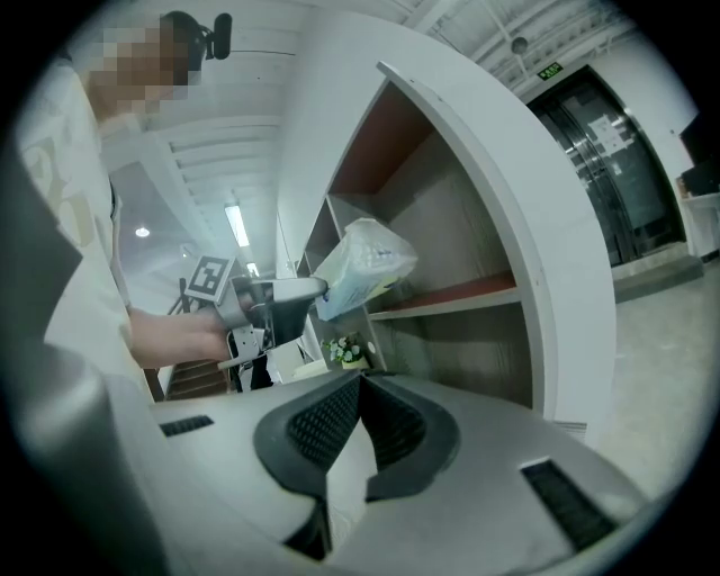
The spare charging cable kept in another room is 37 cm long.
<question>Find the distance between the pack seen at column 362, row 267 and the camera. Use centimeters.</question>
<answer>16.1</answer>
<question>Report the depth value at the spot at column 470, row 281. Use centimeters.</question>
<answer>25.5</answer>
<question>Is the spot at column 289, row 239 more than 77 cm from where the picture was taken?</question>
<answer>Yes</answer>
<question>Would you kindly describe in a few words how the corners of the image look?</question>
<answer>Dark, with fisheye vignetting</answer>
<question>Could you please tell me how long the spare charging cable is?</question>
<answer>The spare charging cable is 37 cm long.</answer>
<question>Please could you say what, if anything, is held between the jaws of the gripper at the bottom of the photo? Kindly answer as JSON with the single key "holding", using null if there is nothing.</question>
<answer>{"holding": null}</answer>
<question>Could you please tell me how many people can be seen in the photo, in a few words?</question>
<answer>One person</answer>
